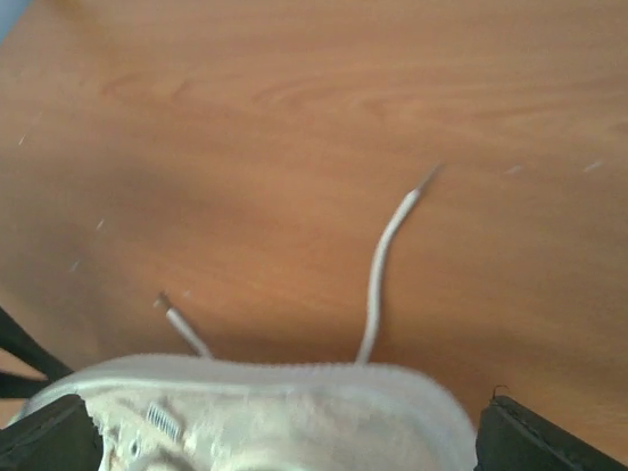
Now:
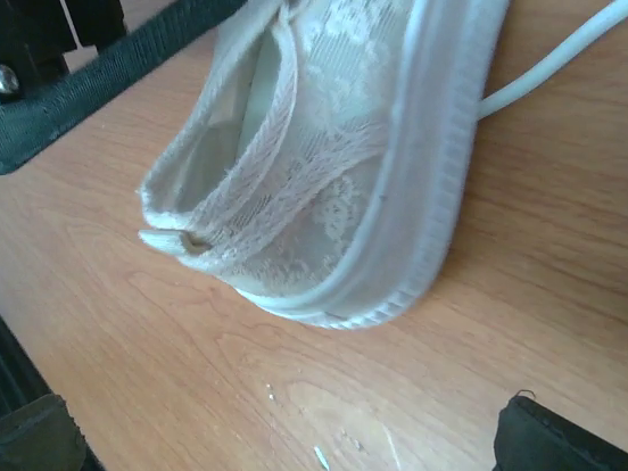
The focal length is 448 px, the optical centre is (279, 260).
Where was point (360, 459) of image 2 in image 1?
out of view
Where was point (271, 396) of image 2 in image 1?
out of view
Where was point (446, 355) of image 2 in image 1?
out of view
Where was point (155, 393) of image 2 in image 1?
out of view
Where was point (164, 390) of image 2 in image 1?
out of view
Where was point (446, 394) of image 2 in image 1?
out of view
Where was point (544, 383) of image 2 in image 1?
out of view
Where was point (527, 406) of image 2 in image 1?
on the gripper
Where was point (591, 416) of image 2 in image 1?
out of view
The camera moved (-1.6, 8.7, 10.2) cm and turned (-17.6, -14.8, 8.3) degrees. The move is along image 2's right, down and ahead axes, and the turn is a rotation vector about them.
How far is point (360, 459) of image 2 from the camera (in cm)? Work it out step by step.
In image 1: out of view, so can't triangulate
Estimated depth ≈ 17.5 cm
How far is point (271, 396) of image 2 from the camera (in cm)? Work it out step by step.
In image 1: out of view, so can't triangulate
Estimated depth ≈ 20.7 cm
